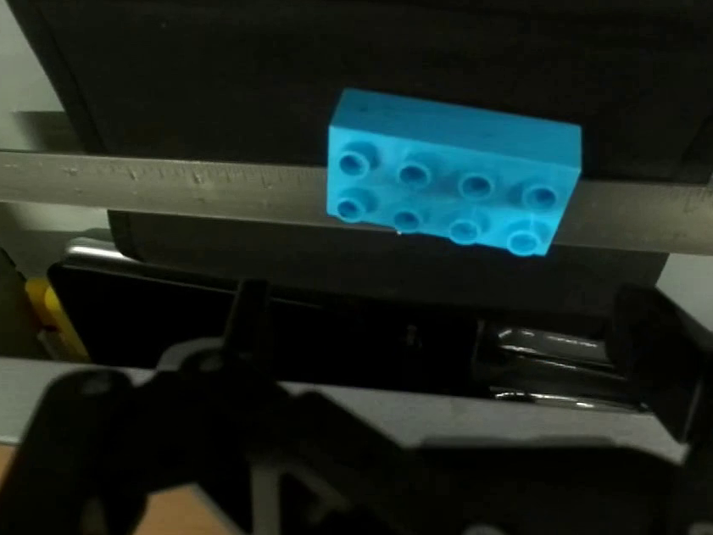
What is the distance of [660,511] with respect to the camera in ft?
0.242

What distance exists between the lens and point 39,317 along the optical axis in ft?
1.165

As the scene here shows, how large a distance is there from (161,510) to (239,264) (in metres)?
0.097

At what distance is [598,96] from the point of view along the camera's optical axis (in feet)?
0.525

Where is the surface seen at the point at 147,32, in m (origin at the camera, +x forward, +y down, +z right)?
(0.173, -0.066, -0.059)

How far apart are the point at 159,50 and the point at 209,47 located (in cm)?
1.7

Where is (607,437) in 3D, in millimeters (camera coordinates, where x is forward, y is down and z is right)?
(189, 51, 75)

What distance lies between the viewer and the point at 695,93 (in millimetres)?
155

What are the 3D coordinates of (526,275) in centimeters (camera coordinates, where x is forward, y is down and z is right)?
(21.6, 0.3, 5.8)

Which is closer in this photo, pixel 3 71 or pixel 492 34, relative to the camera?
pixel 492 34

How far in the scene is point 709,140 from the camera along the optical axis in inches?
6.48

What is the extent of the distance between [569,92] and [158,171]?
131 millimetres

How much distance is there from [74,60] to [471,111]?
0.399 feet

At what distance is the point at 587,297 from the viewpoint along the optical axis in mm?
217

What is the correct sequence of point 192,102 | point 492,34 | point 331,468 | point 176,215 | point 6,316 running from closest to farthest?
1. point 331,468
2. point 492,34
3. point 192,102
4. point 176,215
5. point 6,316

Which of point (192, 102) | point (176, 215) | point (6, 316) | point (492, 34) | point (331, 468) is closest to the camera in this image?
point (331, 468)

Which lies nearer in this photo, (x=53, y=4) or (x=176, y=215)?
(x=53, y=4)

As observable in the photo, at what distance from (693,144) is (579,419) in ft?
0.282

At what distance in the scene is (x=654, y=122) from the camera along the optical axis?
0.163 m

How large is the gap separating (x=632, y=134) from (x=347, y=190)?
7.6 centimetres

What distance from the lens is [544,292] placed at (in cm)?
21.9

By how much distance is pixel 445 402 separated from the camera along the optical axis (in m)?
0.204

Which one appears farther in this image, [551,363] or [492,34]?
[551,363]
